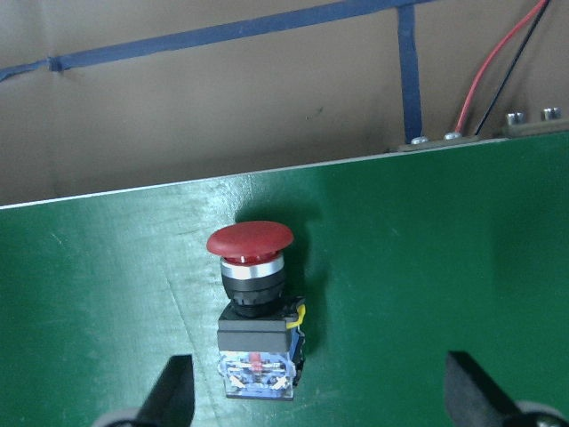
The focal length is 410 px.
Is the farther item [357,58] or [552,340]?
[357,58]

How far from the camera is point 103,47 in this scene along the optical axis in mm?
282

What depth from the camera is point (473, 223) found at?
0.19 metres

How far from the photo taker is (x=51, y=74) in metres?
0.29

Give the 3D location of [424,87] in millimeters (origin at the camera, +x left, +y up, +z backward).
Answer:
(-82, 75, -246)

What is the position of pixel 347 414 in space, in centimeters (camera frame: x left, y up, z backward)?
(-3.1, -10.3, -21.2)

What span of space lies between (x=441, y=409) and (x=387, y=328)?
0.158 ft

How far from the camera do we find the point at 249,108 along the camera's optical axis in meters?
0.27

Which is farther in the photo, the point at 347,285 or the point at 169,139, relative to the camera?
the point at 169,139

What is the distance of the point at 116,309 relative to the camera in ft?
0.76

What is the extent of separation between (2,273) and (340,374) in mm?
203

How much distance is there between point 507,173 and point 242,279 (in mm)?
125

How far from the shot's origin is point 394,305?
200 mm

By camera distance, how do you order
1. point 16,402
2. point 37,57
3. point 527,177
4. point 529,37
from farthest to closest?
point 37,57 → point 16,402 → point 529,37 → point 527,177

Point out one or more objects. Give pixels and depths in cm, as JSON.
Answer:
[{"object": "red mushroom-capped push-button", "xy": [256, 303], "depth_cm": 18.8}]

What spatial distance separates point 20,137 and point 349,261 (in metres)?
0.26

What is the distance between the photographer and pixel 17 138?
1.003 feet

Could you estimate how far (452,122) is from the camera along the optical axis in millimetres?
246
